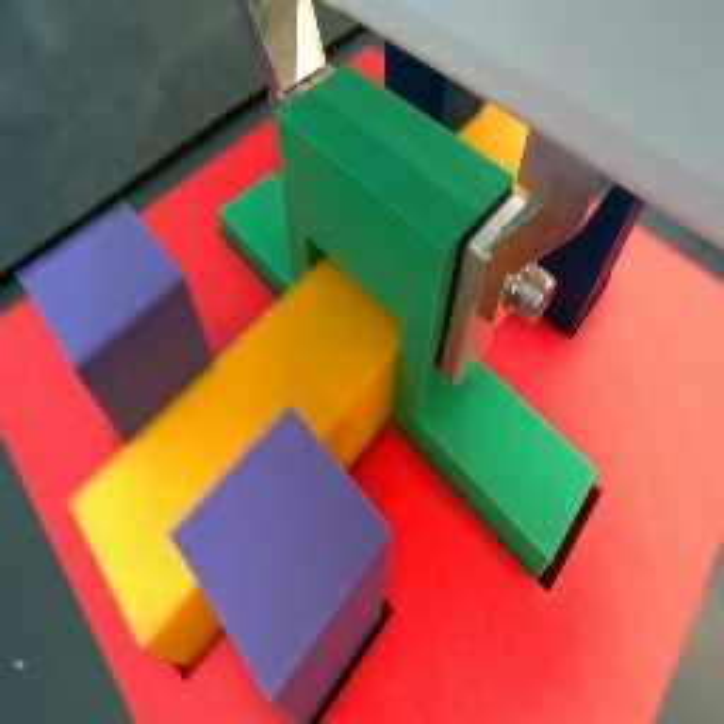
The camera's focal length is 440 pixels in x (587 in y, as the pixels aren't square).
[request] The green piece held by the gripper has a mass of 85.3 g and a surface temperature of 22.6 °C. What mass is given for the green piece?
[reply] 85.3 g
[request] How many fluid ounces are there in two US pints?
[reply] Two US pints contain 32 US fluid ounces.
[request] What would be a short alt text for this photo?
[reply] Gripper holding a block among colourful pieces
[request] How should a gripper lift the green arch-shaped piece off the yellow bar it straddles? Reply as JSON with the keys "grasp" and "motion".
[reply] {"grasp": "hold the upright part firmly from both sides", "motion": "lift straight up until it clears the bar"}
[request] Please tell me the depth of the yellow bar located at (233, 414) as seen from the camera. I need it in inches.
[reply] The camera is 4.9 in from the yellow bar located at (233, 414).
[request] Figure out whether point (456, 436) or point (414, 176) is nearer the camera.
[reply] That's point (414, 176).
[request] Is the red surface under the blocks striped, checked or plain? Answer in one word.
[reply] Plain
